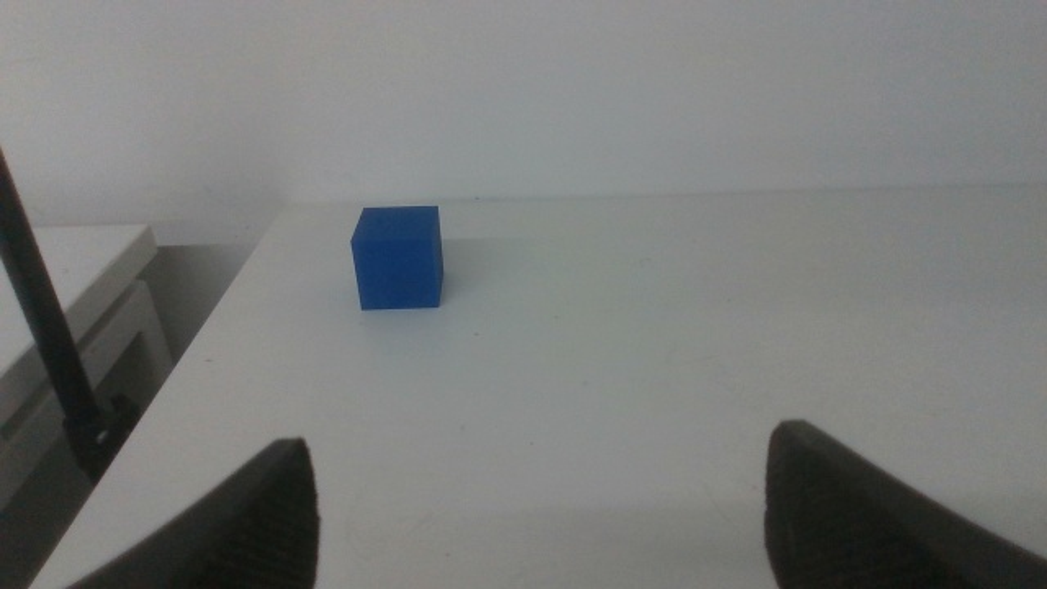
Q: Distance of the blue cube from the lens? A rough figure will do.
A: About 47 cm.
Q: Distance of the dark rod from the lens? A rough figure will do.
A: About 42 cm.
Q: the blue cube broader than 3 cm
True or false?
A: True.
